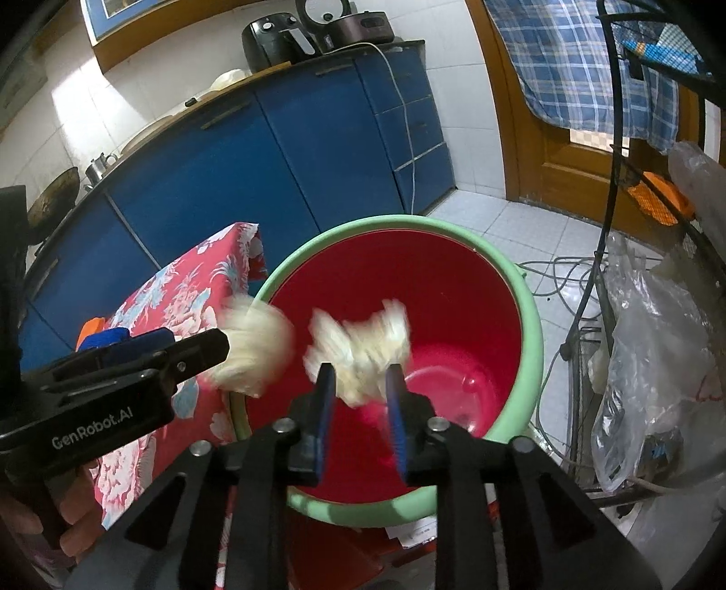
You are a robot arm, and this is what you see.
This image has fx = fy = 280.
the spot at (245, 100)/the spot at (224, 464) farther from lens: The spot at (245, 100).
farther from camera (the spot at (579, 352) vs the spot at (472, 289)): The spot at (579, 352).
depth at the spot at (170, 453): 13.9 centimetres.
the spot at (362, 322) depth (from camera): 33.7 centimetres.
